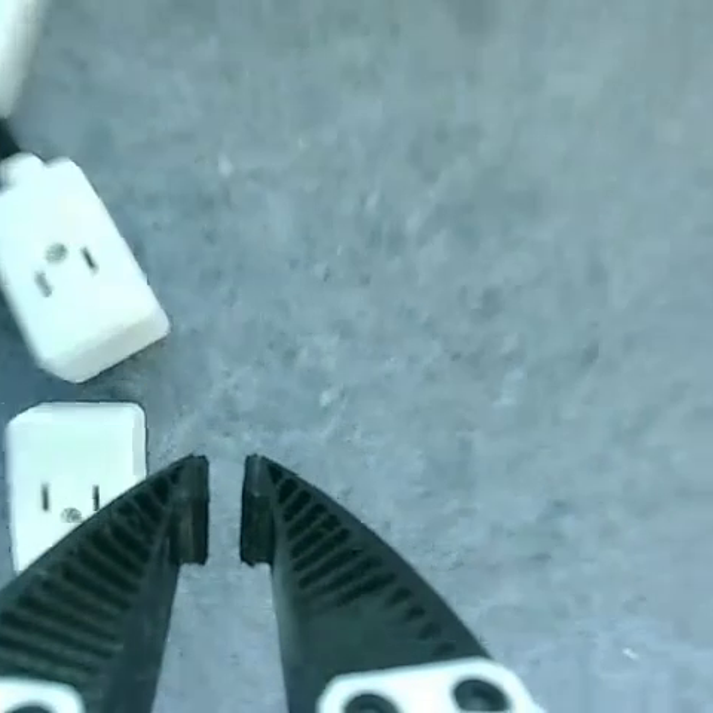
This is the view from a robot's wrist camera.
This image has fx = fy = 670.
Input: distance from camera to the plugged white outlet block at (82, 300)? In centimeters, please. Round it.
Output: 17
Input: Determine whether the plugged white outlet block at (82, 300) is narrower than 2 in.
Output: yes
